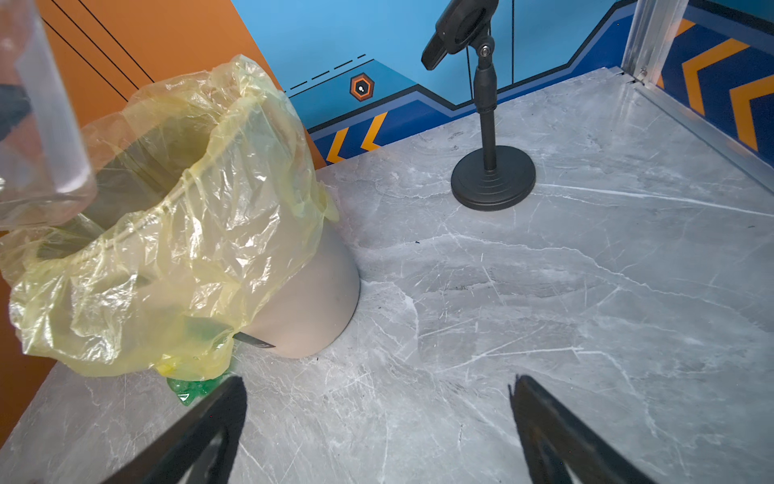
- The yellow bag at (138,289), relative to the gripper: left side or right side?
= left
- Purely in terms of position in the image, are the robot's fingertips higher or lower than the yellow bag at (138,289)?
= lower
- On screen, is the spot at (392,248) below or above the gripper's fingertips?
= above
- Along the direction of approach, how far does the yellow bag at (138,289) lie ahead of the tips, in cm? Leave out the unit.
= 6.3
